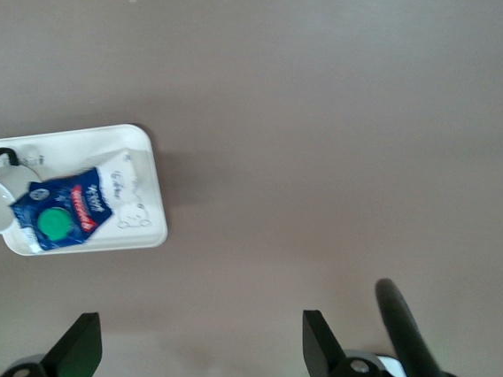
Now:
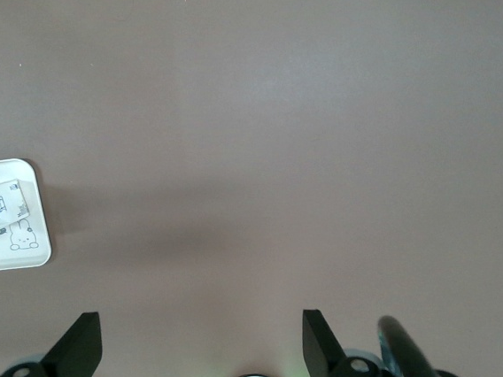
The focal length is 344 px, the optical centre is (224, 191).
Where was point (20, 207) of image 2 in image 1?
[134, 182]
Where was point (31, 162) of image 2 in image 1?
[144, 127]
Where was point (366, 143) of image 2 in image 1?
out of view
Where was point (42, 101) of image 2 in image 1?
[159, 49]
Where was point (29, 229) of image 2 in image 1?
[140, 205]
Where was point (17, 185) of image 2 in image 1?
[129, 156]
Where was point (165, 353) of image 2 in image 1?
[285, 331]
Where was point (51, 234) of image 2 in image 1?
[166, 208]
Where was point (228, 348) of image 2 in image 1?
[354, 327]
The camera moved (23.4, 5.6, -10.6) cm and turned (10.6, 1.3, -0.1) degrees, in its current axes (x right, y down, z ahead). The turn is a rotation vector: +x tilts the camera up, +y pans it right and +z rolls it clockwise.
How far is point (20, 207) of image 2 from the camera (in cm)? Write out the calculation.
In image 1: (134, 182)
Lens distortion: small
With the camera's turn undone = (134, 182) rotated by (-10.6, -1.3, 0.1) degrees = (124, 246)
Shift in x = 124 - 20 = 104 px
Pixels from centre = 124 - 224 = -100 px
Depth = (focal length · move right - pixels from centre · move ahead) / shift = (344 · 23.4 - (-100) · (-10.6)) / 104 = (8049.6 - 1060) / 104 = 6989.6 / 104 = 67.2 cm
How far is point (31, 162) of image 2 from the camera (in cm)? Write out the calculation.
In image 1: (144, 127)
Lens distortion: small
With the camera's turn undone = (144, 127) rotated by (-10.6, -1.3, 0.1) degrees = (137, 191)
Shift in x = 137 - 31 = 106 px
Pixels from centre = 137 - 224 = -87 px
Depth = (focal length · move right - pixels from centre · move ahead) / shift = (344 · 23.4 - (-87) · (-10.6)) / 106 = (8049.6 - 922.2) / 106 = 7127.4 / 106 = 67.2 cm
